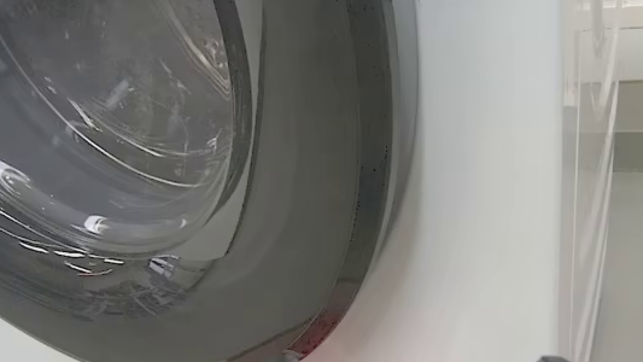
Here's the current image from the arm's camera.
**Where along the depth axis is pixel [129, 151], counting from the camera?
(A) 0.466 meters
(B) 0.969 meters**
(A)

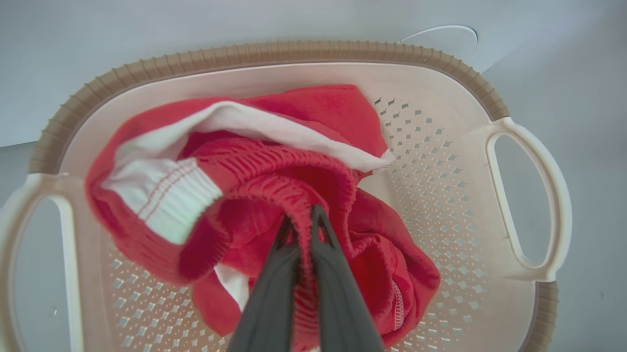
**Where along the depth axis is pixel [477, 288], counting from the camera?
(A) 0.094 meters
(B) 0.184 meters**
(B)

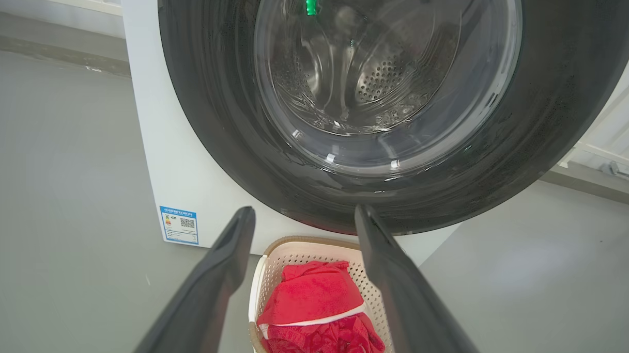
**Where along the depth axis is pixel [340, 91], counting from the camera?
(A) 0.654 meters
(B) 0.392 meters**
(B)

